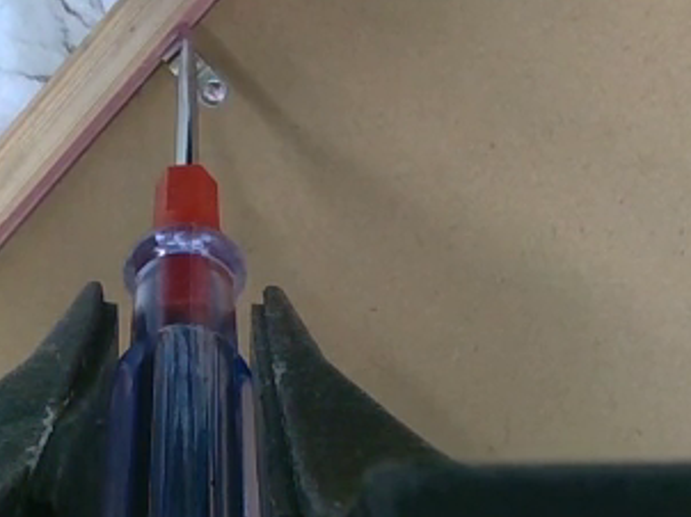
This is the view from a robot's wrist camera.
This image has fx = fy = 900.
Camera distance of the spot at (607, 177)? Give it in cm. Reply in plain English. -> Maybe 20.9 centimetres.
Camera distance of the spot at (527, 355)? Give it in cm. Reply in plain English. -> Maybe 21.5 centimetres.
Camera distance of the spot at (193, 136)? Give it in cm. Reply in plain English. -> Maybe 20.7 centimetres.
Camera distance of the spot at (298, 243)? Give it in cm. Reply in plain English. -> Maybe 21.8 centimetres.
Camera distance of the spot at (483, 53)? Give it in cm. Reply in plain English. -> Maybe 20.9 centimetres.
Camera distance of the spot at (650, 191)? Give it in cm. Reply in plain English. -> Maybe 20.8 centimetres.
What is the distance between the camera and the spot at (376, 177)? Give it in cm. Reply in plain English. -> Somewhere near 21.4 centimetres.
